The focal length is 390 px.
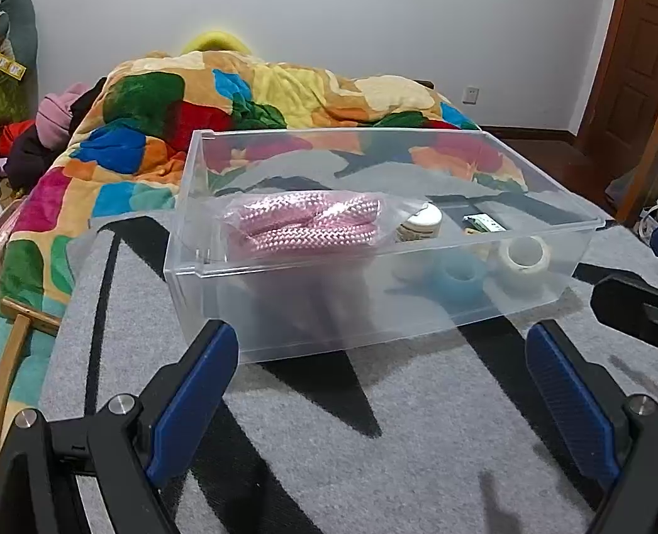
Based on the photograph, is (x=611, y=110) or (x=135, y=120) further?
(x=611, y=110)

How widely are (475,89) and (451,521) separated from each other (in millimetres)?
2134

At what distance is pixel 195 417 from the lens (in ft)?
0.286

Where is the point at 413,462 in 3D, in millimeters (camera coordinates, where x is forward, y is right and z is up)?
(164, 37, -94)

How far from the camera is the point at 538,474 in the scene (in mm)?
151

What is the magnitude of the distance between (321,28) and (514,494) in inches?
69.36

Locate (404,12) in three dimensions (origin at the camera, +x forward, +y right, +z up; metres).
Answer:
(1.469, 0.316, 1.165)

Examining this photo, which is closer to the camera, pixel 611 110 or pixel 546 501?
pixel 546 501

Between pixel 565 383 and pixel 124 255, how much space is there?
286 mm

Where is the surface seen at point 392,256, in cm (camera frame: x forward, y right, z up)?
(17.3, 2.9, 0.5)

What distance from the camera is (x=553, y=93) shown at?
1.923 metres

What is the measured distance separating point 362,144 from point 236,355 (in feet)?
0.749

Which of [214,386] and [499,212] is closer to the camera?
[214,386]

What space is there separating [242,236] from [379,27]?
5.733 ft

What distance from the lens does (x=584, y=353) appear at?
0.686ft

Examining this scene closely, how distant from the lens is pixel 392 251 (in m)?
0.172

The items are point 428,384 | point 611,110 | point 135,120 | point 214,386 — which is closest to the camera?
point 214,386

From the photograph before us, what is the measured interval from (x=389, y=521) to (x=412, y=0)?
6.181 feet

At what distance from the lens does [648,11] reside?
3.900 ft

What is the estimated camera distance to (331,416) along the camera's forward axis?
18.4 centimetres

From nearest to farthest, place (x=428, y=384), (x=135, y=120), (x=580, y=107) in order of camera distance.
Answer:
1. (x=428, y=384)
2. (x=135, y=120)
3. (x=580, y=107)

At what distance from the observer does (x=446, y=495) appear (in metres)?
0.149

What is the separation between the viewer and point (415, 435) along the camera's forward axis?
0.576 ft
